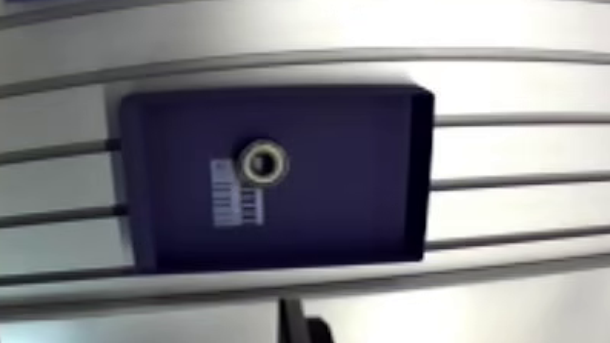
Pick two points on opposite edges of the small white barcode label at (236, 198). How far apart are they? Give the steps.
True size ≈ 4.0 cm
Opposite edges: (235, 172), (238, 226)
Size in pixels = √((238 − 235)² + (226 − 172)²) = 54 px
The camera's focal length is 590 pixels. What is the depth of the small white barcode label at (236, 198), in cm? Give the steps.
Depth = focal length × true size / size in pixels = 590 × 4.0 / 54 = 43.7 cm
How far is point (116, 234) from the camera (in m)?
0.44
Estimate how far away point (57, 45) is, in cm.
37.8
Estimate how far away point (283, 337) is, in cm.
14.4
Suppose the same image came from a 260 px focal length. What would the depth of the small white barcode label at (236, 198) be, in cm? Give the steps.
Depth = focal length × true size / size in pixels = 260 × 4.0 / 54 = 19.3 cm
